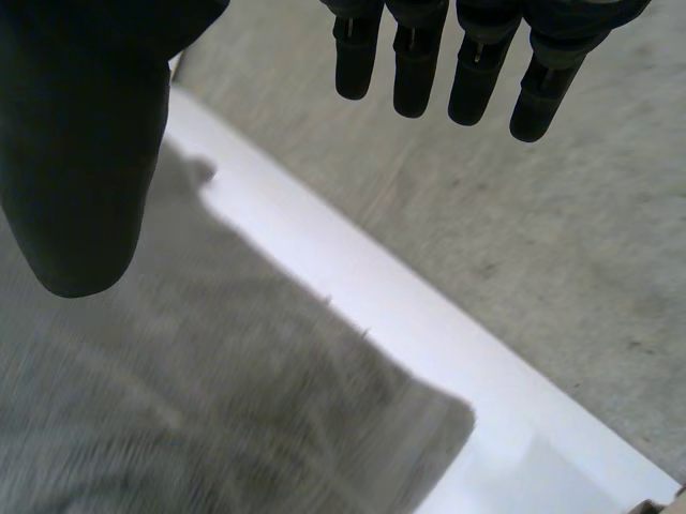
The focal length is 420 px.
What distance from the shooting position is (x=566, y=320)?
1.870ft

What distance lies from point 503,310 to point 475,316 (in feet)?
0.14

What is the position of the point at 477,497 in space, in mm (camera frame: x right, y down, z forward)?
(99, 174, 299)

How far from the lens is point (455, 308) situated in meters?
0.63

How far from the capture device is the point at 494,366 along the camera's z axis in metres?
0.52

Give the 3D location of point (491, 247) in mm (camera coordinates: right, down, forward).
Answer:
(222, -8, 616)

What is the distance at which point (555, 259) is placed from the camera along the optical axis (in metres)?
0.57

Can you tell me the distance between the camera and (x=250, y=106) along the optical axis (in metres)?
0.84

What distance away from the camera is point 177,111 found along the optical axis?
2.535 feet

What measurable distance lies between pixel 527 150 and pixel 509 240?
0.13 metres

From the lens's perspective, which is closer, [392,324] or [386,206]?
[392,324]

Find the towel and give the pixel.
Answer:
(214, 407)

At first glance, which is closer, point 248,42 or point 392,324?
point 392,324

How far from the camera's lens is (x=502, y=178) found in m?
0.60

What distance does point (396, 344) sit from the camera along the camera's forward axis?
429mm

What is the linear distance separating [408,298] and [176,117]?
0.51 m

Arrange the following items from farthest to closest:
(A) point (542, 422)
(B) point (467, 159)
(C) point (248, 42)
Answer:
1. (C) point (248, 42)
2. (B) point (467, 159)
3. (A) point (542, 422)

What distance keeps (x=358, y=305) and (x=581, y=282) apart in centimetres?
31.7
